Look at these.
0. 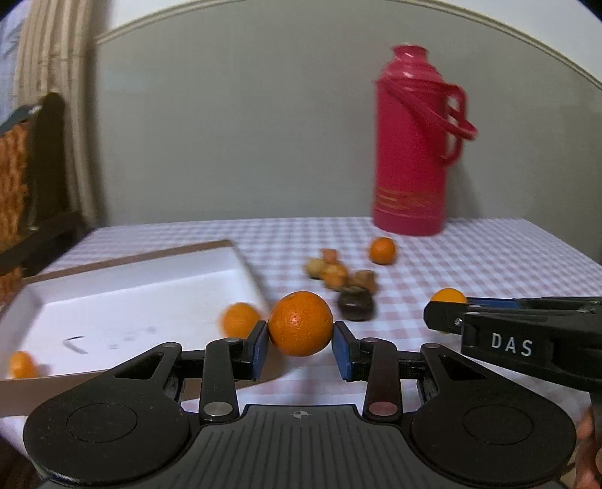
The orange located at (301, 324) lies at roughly 5.5 inches from the camera.
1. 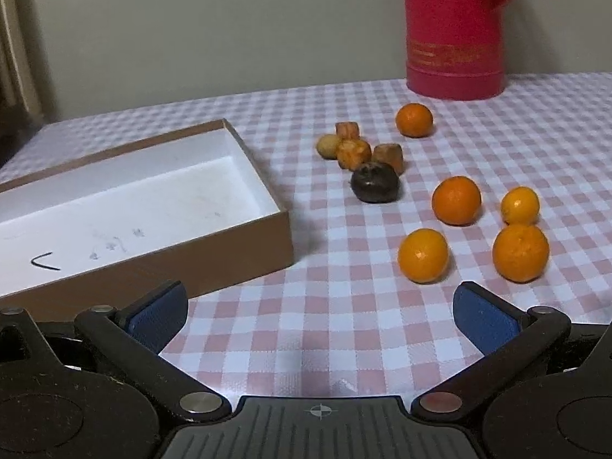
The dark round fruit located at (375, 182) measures 1.6 inches across.
